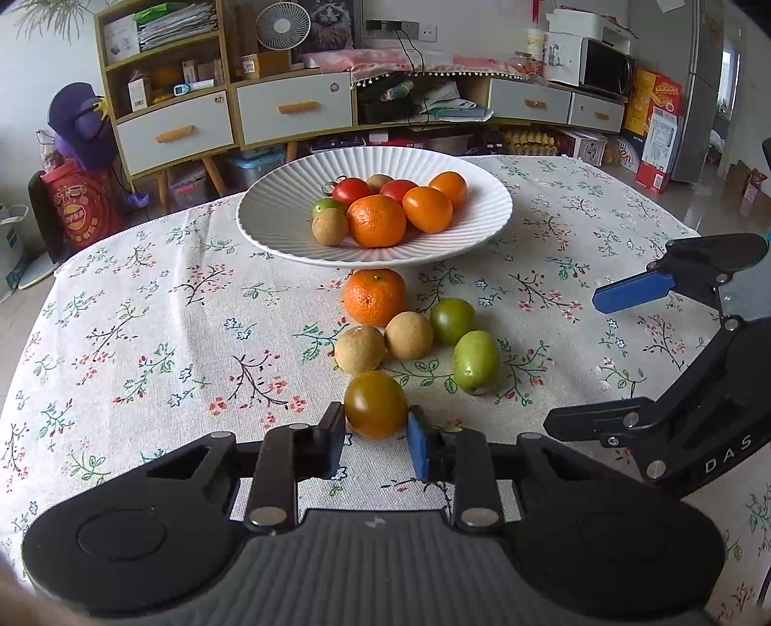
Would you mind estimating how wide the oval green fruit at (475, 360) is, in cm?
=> About 2.5 cm, judging by the image.
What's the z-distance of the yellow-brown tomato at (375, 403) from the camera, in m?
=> It's about 0.147 m away.
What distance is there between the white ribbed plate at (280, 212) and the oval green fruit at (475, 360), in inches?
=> About 7.6 in.
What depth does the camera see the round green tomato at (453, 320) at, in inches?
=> Its depth is about 7.5 in.
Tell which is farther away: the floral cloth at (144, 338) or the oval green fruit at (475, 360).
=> I think the floral cloth.
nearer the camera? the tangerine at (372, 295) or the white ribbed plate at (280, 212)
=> The tangerine is closer to the camera.
